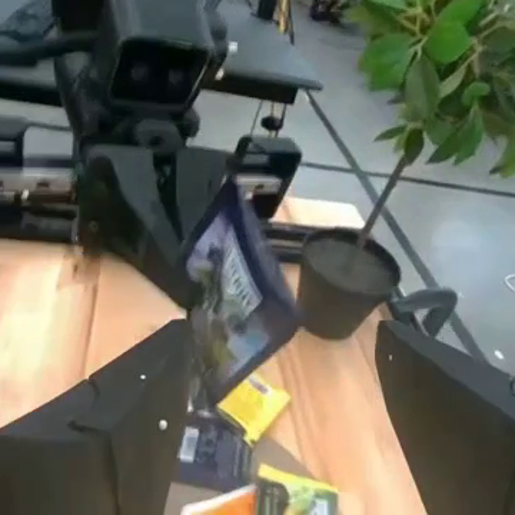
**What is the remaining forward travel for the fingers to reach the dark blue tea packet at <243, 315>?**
0.04 m

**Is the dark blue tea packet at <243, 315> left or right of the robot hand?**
Left

